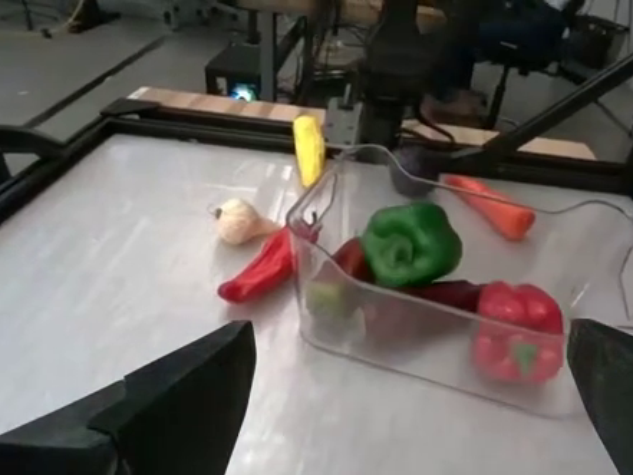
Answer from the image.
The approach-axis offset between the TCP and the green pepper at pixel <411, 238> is 26.0 centimeters.
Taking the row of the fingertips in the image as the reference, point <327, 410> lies below it.
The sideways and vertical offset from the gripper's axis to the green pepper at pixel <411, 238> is 2.2 centimeters right and 5.3 centimeters down.
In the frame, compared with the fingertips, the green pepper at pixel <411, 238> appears higher.
